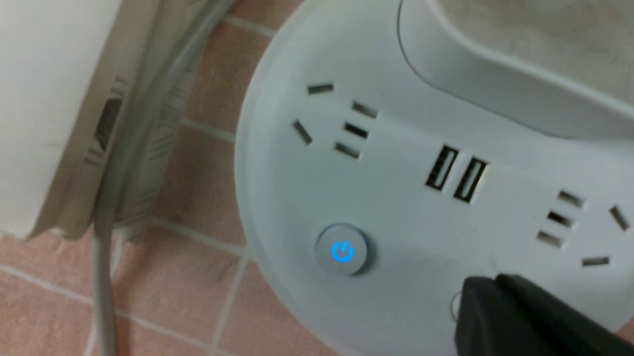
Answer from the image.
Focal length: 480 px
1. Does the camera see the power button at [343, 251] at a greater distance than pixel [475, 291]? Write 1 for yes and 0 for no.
1
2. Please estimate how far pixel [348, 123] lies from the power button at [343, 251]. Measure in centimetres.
The distance is about 3.8 cm.
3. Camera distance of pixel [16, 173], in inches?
It's roughly 5.7 in from the lens.
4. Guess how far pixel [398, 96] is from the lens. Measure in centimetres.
It's 13.7 cm away.
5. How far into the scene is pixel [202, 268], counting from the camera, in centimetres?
The camera is 18.0 cm from pixel [202, 268].
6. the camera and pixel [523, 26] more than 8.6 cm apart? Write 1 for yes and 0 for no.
1
